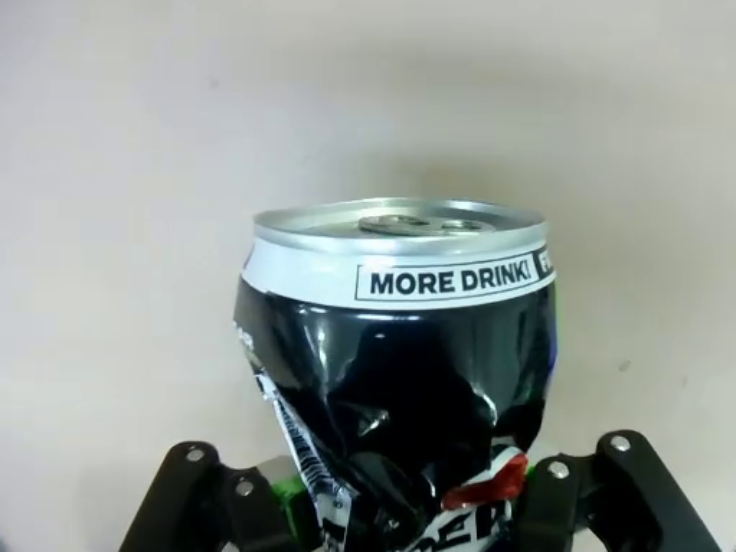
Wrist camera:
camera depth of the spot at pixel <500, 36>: 16.8cm.
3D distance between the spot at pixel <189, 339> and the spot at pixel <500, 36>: 16.6cm.
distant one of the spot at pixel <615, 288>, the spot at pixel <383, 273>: The spot at pixel <615, 288>.
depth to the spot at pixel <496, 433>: 9.3cm.
